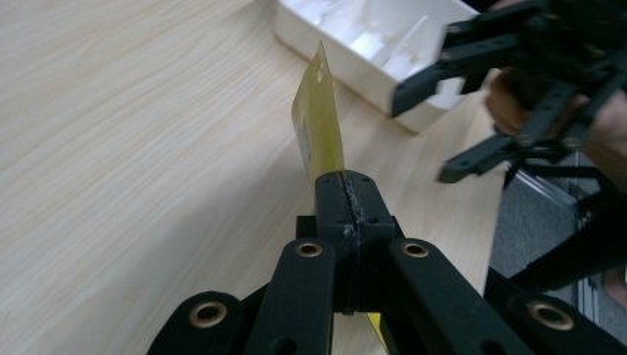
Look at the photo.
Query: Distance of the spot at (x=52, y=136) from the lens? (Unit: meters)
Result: 0.242 meters
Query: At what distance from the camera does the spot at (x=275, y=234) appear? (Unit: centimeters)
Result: 25.9 centimeters
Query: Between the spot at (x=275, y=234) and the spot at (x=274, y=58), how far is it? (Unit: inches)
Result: 8.2 inches
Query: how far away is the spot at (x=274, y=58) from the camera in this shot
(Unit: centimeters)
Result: 36.1 centimeters
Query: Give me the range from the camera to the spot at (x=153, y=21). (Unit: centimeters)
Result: 33.6 centimeters
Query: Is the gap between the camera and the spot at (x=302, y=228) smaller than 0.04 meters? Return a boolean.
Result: false
